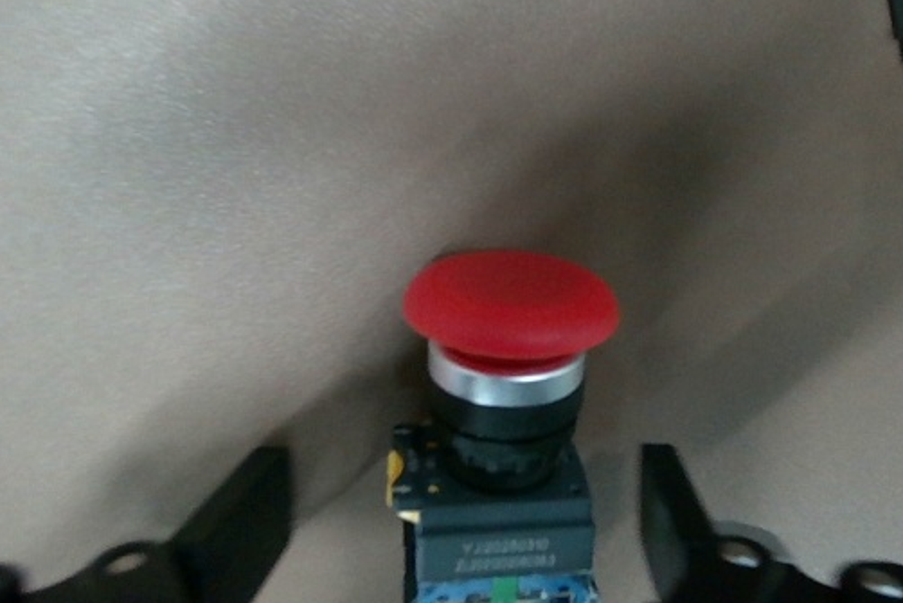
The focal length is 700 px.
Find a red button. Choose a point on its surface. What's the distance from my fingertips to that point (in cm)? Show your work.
Where the fingertips would meet: pixel (465, 467), depth ≈ 16.4 cm
Red button: pixel (506, 312), depth ≈ 12.3 cm
Ahead = object depth - fingertip depth = 12.3 - 16.4 = -4.1 cm
Right of the fingertips ≈ 1.0 cm
Down from the fingertips ≈ -4.3 cm
Straight-line distance = sqrt(ahead^2 + right^2 + down^2) = sqrt((-4.1)^2 + 1.0^2 + (-4.3)^2) = 6.0 cm
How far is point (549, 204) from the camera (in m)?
0.150
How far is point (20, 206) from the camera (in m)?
0.132
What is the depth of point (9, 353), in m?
0.137
